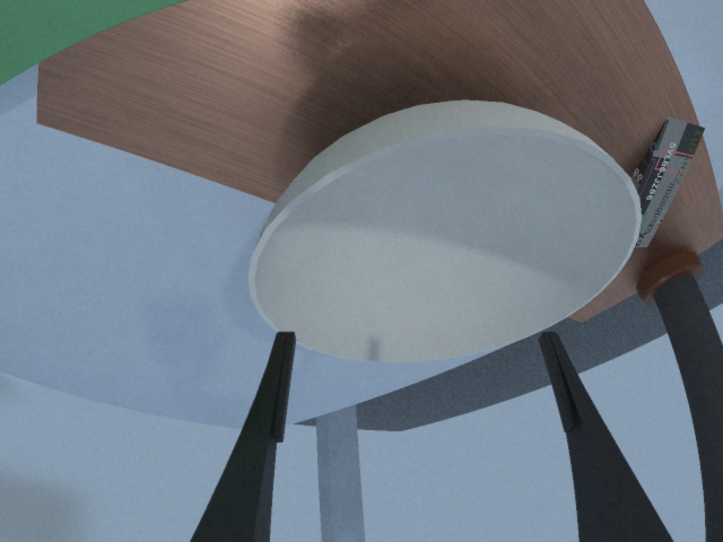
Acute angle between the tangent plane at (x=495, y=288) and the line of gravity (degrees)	33 deg
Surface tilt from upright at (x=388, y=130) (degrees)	13 deg
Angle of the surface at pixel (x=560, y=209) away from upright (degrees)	42 deg
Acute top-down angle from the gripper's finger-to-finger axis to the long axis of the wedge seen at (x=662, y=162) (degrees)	90 deg
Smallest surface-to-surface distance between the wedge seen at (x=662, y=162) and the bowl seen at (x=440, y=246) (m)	0.064 m
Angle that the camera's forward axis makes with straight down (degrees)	57 deg
